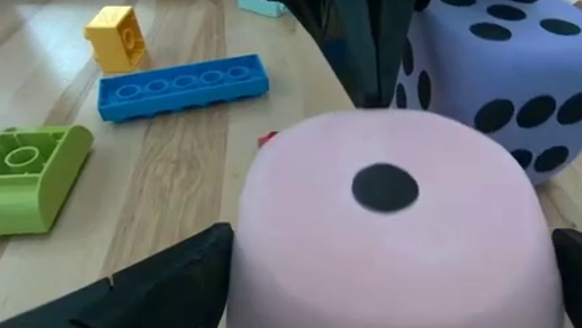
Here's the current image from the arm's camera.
**Question:** To open up the sideways distance to the green block at [16, 187], should the arm shift left or right as seen by the wrist camera?
**Answer:** right

**Question:** If you packed items into a bag while scanning the picture left to right, would the pink die at [397, 308] go in after the purple die at [505, 69]?
**Answer:** no

**Question:** To bring the blue block at [139, 94] and the gripper together by moving only the blue block at [139, 94], which way should it go in the camera view: left or right?
**Answer:** right

**Question:** If the green block at [16, 187] were stacked directly on top of the pink die at [397, 308], which way would the green block at [16, 187] have to shift sideways in the image: right or left?
**Answer:** right

**Question:** For the pink die at [397, 308] and the purple die at [505, 69] to be equally far from the camera by moving only the pink die at [397, 308], should the pink die at [397, 308] go away from the camera or toward the camera?
**Answer:** away from the camera

**Question:** Judging sizes from this photo as if everything were the same distance away, would you overestimate or underestimate the size of the purple die at [505, 69] relative to the blue block at [139, 94]?
**Answer:** overestimate

